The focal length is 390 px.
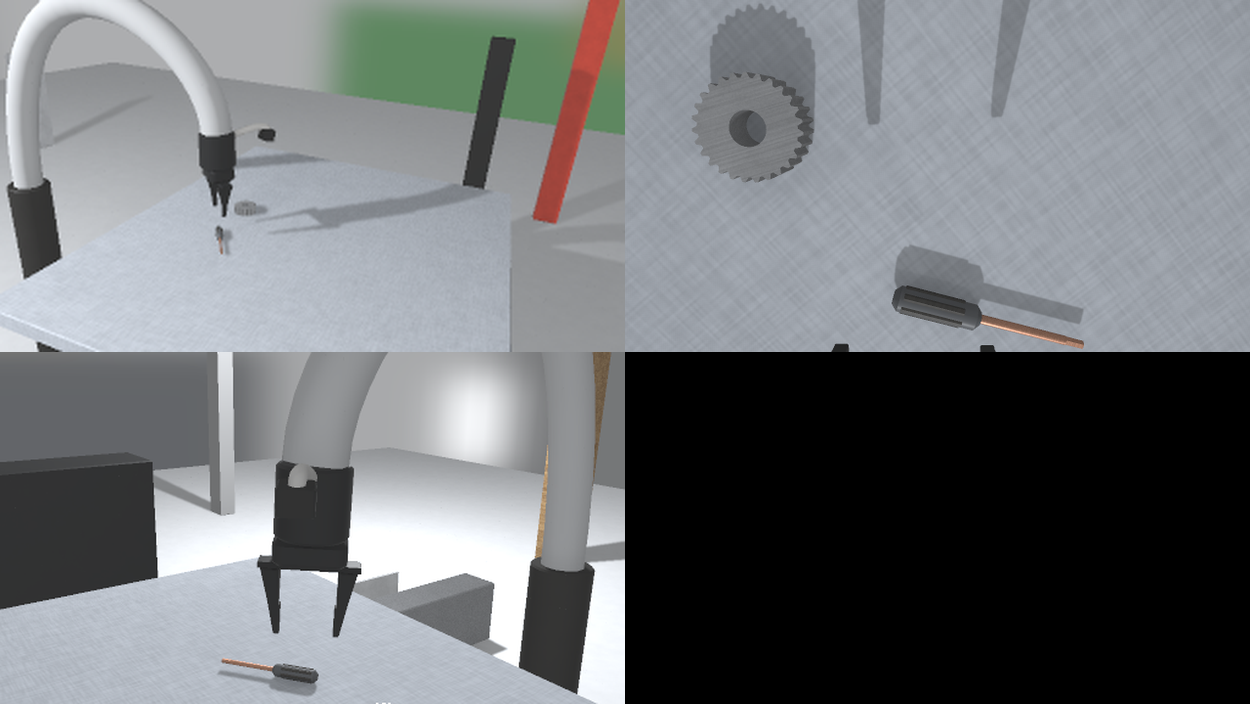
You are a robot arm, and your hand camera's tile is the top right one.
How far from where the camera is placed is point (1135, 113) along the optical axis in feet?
0.640

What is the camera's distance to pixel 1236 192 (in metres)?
0.204

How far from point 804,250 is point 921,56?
115 mm

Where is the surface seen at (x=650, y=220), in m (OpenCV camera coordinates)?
(-0.145, 0.022, 0.198)

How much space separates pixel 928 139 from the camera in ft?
0.638

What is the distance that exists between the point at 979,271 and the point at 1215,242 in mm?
126

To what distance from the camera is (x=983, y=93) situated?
7.54 inches

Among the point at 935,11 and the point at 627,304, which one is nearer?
the point at 935,11

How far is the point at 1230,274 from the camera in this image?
0.693 feet

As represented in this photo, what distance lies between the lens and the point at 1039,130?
195 millimetres

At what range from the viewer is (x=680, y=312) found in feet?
0.678

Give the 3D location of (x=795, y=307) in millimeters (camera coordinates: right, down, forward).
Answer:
(-75, 70, 208)

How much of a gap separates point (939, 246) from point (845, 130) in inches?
2.99

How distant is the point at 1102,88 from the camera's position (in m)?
0.193

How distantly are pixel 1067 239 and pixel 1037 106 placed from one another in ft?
0.232

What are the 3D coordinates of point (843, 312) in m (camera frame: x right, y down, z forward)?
(-0.050, 0.073, 0.209)

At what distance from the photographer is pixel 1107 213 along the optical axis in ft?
0.668

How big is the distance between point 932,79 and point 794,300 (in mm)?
135

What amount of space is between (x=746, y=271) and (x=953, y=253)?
0.108 m
